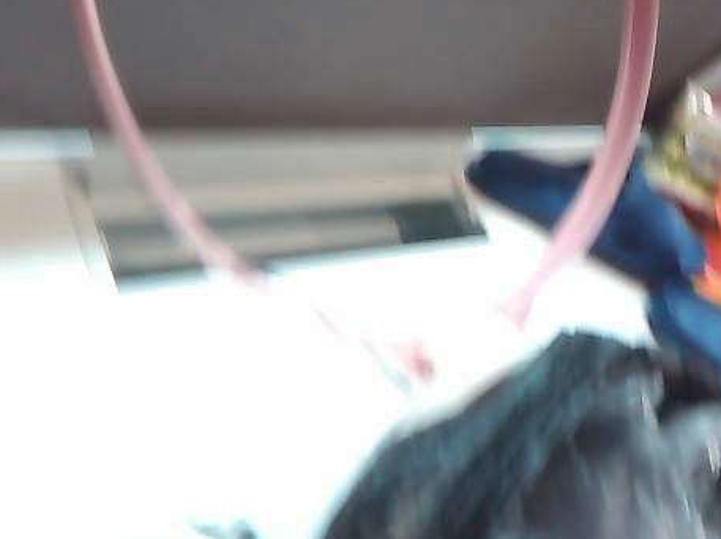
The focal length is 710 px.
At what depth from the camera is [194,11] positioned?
509mm

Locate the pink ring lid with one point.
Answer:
[609, 130]

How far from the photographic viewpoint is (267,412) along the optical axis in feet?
1.67

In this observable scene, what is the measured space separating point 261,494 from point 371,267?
237 millimetres

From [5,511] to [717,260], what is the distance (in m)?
0.73

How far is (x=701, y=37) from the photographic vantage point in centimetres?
79.4

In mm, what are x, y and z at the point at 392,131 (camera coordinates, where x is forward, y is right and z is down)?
(715, 32, -138)

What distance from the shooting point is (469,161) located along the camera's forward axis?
0.78 m

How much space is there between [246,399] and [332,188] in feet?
0.82

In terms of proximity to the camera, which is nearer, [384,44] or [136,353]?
[136,353]

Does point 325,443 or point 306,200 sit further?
point 306,200

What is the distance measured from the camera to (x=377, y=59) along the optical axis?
0.62 meters

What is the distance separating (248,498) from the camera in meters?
0.47

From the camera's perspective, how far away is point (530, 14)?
0.65 m

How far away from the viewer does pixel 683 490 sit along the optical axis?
0.22 m

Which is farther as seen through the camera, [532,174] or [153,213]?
[532,174]

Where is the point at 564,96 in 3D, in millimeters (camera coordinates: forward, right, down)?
(788, 226, -192)

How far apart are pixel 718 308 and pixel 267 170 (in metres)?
0.50
